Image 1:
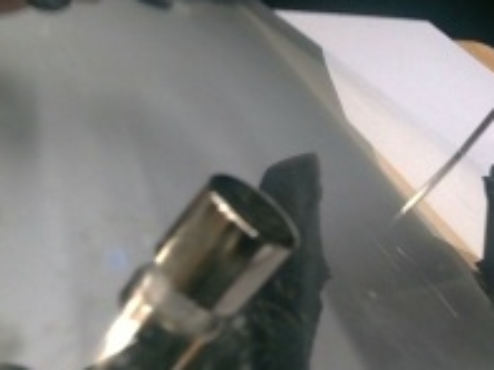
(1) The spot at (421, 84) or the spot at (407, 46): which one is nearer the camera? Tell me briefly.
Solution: The spot at (421, 84) is closest.
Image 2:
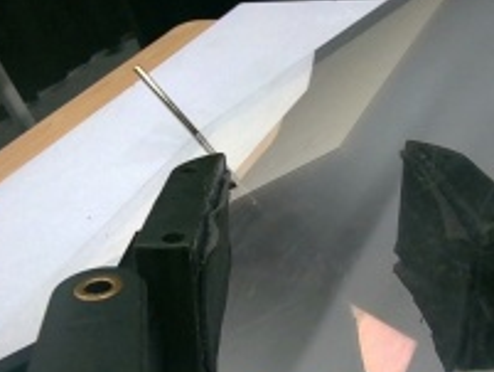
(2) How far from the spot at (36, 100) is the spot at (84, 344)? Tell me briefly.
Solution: Looks like 2503 mm.
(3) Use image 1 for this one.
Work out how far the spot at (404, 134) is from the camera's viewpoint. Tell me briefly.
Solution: Estimated at 403 mm.
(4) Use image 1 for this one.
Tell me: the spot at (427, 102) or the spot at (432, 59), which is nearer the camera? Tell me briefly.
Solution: The spot at (427, 102) is nearer the lens.
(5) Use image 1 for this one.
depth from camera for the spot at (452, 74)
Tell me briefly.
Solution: About 521 mm from the camera.
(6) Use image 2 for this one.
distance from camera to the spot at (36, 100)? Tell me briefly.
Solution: The spot at (36, 100) sits about 2379 mm away.
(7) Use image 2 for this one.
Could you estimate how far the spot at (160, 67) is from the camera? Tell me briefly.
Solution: It's about 568 mm away.
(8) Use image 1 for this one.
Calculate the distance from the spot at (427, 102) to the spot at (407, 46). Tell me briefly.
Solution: 128 mm or so.
